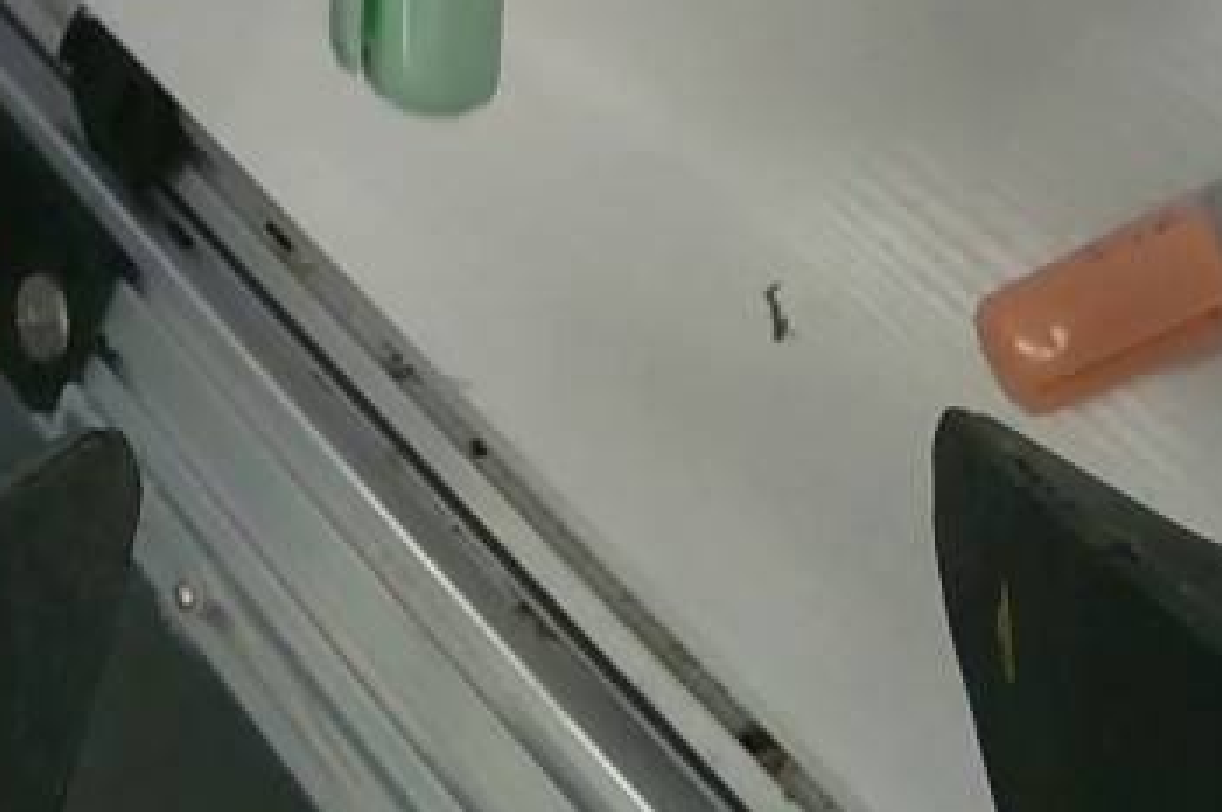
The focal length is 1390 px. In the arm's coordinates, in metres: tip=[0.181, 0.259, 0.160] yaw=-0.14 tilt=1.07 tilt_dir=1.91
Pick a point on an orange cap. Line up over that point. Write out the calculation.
Orange cap: at (1125, 306)
Going straight down, the gripper lands at: (1017, 386)
Error right in the picture ≈ 0.025 m
Error up in the picture ≈ 0.015 m
Picture right, in the arm's axes = (cos(yaw), sin(yaw)) = (cos(-0.14), sin(-0.14)) = (0.990, -0.140)
Picture up, in the arm's axes = (-sin(yaw), cos(yaw)) = (0.140, 0.990)
Move = error right · picture right + error up · picture up = 0.025 · (0.990, -0.140) + 0.015 · (0.140, 0.990) = (0.027, 0.011) m
New position = tip + move = (0.181, 0.259) + (0.027, 0.011) = (0.208, 0.270) m
Distance to move = √(0.027² + 0.011²) = 0.029 m
Lined up before moving (within 0.02 m)? 0.029 ≥ 0.02, so no
